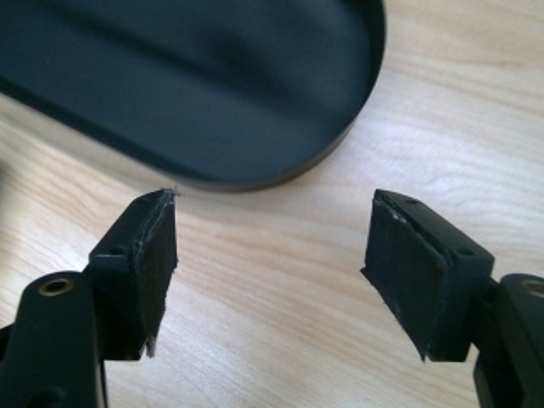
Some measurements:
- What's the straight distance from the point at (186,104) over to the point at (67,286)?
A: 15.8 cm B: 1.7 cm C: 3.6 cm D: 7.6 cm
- A
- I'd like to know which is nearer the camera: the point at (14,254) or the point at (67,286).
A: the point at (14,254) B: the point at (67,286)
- B
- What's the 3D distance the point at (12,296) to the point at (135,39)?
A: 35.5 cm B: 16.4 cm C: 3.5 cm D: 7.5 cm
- B
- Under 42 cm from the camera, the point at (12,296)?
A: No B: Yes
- B
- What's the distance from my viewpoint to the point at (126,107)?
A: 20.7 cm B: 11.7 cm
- A
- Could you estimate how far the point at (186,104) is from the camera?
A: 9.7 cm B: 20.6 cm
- B
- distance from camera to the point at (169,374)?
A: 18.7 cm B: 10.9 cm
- A
